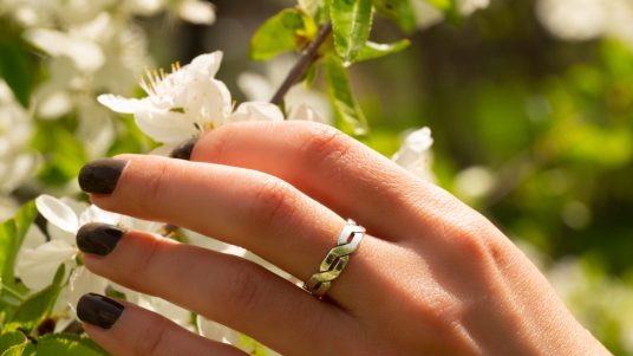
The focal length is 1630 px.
Q1. What length does the braided silver ring at 335,259 have?
A1. 1.9 centimetres

Q2. will need to grip the braided silver ring at 335,259, how wide is it
A2. 0.5 centimetres

Q3. How far is the braided silver ring at 335,259 from where the picture was taken?
A3. 38.0 centimetres

